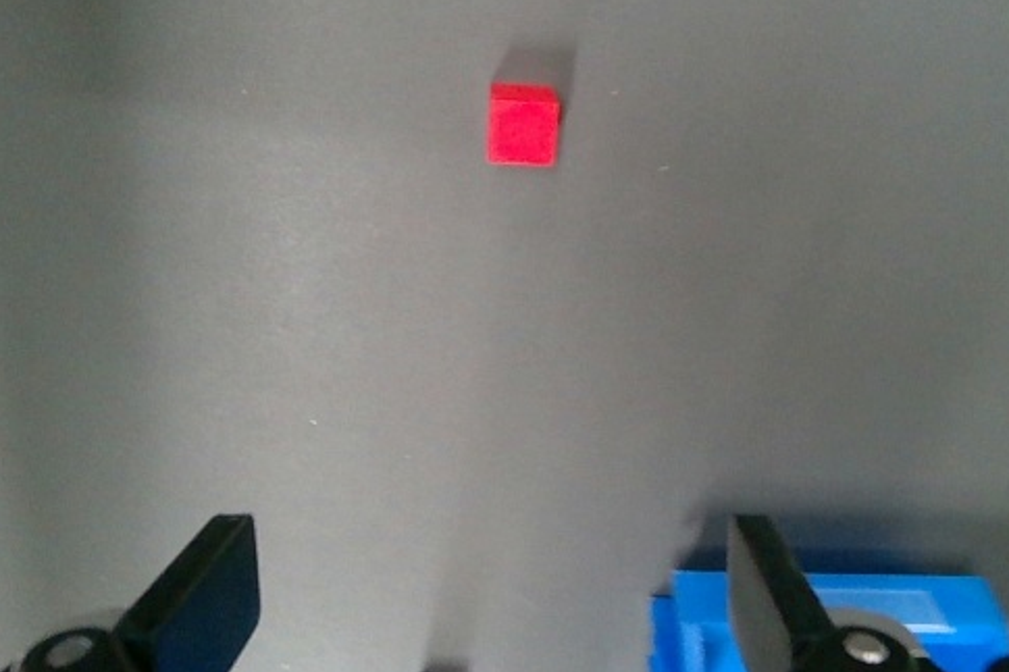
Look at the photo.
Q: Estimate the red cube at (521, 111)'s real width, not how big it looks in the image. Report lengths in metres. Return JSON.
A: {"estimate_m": 0.036}
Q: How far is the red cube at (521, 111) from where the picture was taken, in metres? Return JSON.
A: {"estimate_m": 0.419}
